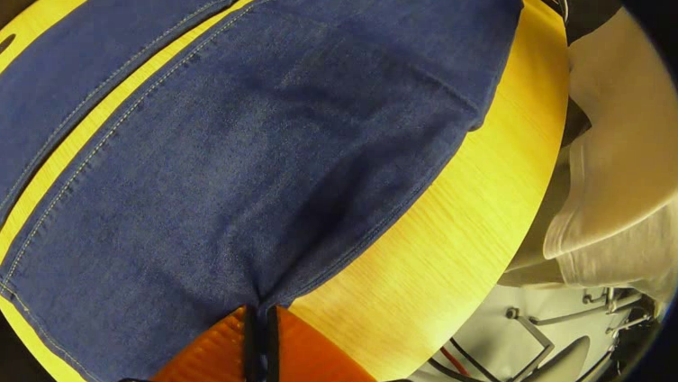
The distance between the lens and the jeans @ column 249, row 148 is 145 millimeters.
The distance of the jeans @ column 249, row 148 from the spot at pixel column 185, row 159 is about 37 millimeters.
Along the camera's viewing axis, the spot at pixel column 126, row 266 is 119 millimeters out.
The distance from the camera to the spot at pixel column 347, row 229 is 141 millimeters.
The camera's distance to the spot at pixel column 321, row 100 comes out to 159 millimeters.
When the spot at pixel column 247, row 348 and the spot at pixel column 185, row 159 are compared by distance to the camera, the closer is the spot at pixel column 247, row 348.
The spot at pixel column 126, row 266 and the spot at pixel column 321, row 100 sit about 154 millimeters from each other.
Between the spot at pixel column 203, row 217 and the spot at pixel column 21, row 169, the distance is 171 millimeters.
